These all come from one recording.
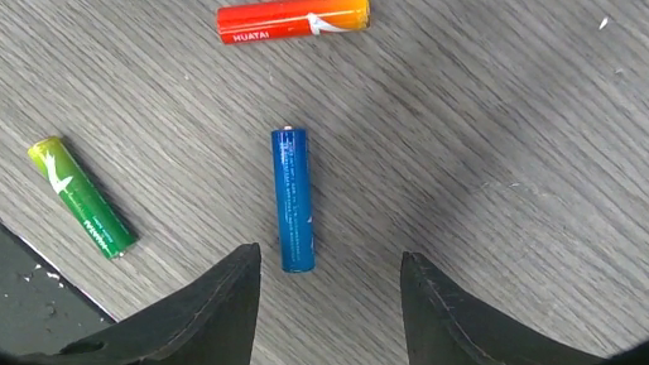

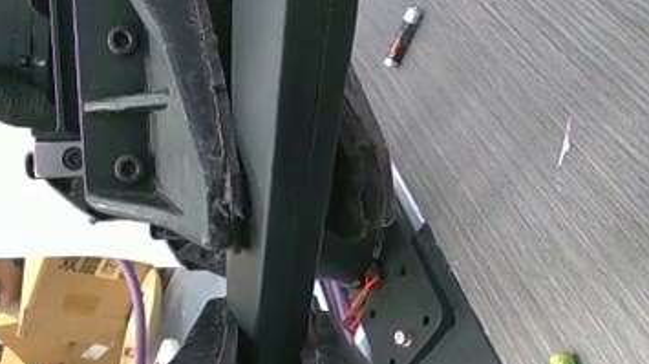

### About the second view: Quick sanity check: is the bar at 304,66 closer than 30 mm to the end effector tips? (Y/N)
N

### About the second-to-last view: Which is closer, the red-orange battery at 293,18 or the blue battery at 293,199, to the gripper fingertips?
the blue battery

